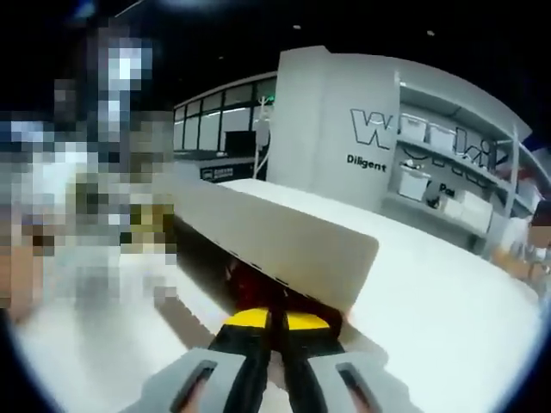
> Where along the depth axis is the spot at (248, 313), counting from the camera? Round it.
It's 10 centimetres away.
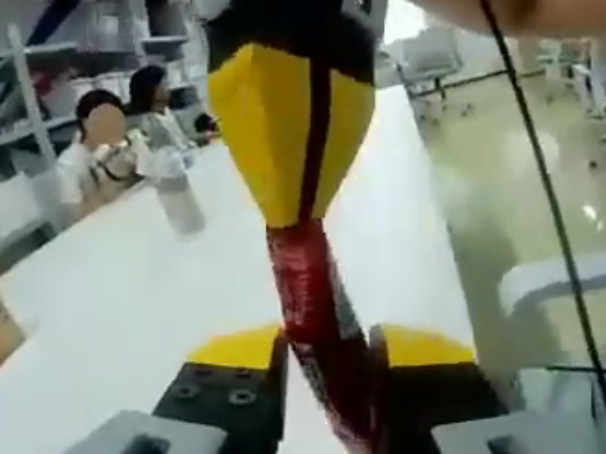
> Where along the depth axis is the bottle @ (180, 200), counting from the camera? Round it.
It's 74 centimetres away.
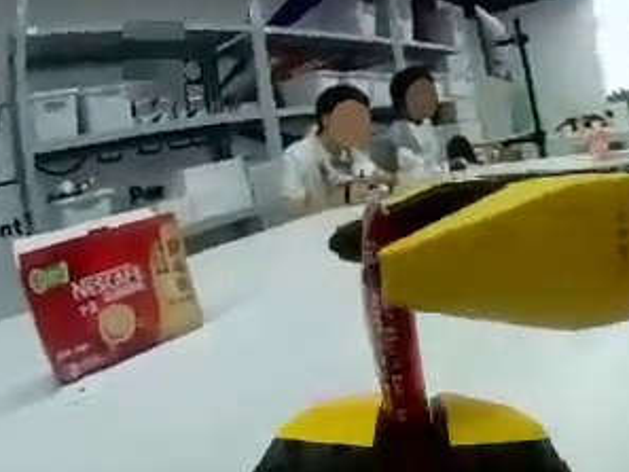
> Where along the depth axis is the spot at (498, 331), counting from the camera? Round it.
It's 41 centimetres away.
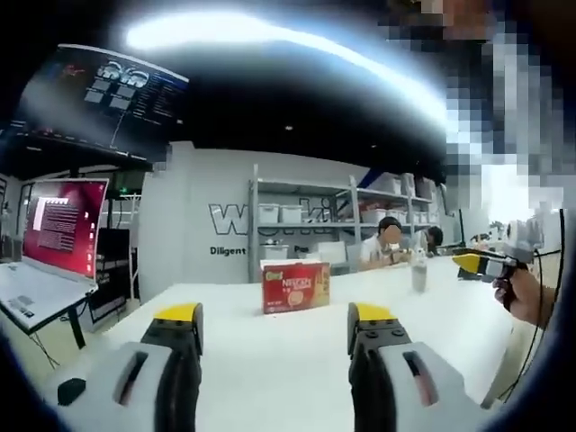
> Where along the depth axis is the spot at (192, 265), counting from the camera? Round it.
It's 246 centimetres away.
